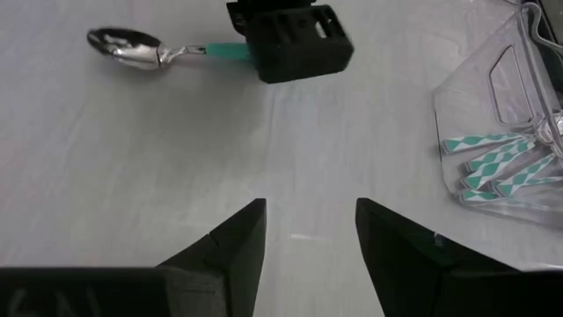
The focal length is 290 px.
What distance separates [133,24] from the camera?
24.1cm

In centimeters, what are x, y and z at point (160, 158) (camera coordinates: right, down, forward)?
(-9.0, 0.0, 20.8)

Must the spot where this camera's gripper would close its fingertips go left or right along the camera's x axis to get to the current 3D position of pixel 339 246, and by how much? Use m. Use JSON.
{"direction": "right", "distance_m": 0.034}

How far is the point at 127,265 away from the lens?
7.03 inches

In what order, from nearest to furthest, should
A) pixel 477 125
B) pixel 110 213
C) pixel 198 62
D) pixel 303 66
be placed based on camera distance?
pixel 303 66 < pixel 110 213 < pixel 198 62 < pixel 477 125

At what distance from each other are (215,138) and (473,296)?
0.202 meters

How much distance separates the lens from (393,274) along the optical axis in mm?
77

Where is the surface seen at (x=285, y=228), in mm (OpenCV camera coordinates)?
(2, 53, 218)

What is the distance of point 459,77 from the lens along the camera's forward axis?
35.4 cm

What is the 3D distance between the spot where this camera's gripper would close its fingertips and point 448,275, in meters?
0.058

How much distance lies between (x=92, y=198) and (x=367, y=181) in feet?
0.701

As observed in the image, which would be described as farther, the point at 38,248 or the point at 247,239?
the point at 38,248

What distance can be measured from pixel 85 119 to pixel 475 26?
1.637 ft

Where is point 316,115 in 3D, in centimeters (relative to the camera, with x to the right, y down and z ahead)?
(3.1, -4.1, 26.6)

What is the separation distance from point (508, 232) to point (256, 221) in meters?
0.315

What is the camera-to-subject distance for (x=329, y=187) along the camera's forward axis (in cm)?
24.3

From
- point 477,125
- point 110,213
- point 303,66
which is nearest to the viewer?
point 303,66

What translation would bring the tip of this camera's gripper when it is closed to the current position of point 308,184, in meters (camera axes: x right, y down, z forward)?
(0.011, 0.002, 0.129)

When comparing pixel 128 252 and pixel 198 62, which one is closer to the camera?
pixel 128 252

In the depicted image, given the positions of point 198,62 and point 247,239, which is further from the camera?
point 198,62

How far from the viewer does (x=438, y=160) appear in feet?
0.960

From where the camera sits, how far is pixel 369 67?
0.311 metres

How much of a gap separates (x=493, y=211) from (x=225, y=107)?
27.9 centimetres

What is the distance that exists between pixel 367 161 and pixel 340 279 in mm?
107

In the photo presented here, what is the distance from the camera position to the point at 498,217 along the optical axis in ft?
0.940

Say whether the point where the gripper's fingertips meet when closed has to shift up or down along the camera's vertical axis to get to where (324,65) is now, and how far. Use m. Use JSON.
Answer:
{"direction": "up", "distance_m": 0.074}

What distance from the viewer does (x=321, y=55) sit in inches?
6.36
